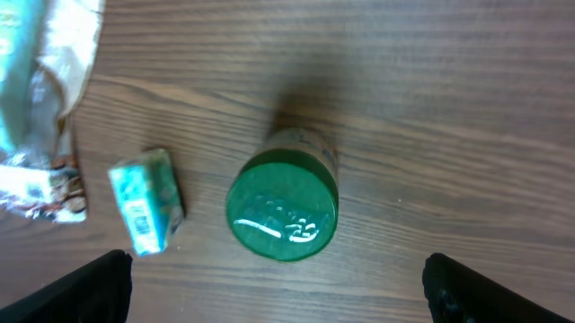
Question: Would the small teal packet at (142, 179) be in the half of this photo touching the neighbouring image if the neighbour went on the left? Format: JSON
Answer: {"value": "yes"}

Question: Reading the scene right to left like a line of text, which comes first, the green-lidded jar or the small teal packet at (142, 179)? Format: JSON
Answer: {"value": "the green-lidded jar"}

